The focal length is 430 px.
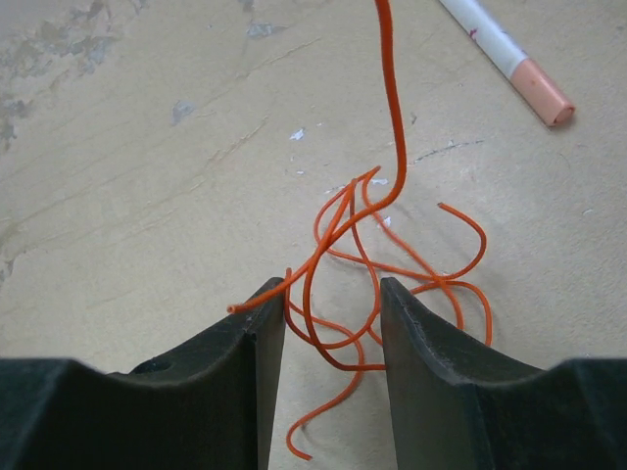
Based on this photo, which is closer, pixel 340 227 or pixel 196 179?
pixel 340 227

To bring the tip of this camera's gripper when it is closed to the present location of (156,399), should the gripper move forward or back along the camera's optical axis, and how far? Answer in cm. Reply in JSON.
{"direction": "back", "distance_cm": 10.3}

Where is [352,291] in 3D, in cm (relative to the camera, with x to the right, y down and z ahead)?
(1.7, 2.4, 18.4)

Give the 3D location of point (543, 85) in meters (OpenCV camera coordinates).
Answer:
(0.098, -0.064, 0.176)

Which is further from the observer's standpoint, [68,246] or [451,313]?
[68,246]

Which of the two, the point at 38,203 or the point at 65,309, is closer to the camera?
the point at 65,309

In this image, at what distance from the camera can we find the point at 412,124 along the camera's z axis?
0.666ft

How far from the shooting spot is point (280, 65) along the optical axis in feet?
0.82

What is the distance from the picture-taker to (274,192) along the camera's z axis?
0.715 feet

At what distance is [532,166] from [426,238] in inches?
2.11

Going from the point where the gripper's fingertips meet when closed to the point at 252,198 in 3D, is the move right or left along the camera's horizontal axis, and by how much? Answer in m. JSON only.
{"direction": "left", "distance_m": 0.038}

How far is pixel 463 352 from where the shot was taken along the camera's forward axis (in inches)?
3.13

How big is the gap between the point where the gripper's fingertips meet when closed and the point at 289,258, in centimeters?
5.5

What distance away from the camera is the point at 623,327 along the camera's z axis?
14.3cm

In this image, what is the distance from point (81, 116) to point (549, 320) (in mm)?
308

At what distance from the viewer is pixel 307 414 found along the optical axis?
0.566 feet

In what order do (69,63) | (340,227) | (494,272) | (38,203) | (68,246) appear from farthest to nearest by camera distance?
(69,63) → (38,203) → (68,246) → (340,227) → (494,272)

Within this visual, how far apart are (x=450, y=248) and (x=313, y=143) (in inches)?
3.52

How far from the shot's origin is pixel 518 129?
0.600 ft

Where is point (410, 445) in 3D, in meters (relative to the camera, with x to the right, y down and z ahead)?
(0.020, 0.043, 0.086)

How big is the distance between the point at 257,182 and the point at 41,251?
0.15m

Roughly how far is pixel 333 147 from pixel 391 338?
0.409 feet

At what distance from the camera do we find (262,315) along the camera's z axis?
0.344 feet

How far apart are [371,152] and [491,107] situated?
0.06 metres

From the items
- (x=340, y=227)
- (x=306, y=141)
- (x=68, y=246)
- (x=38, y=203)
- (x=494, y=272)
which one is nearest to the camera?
(x=494, y=272)

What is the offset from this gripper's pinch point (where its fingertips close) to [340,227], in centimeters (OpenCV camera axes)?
(0.6, -2.1, 4.7)

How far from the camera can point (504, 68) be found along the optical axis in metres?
0.19
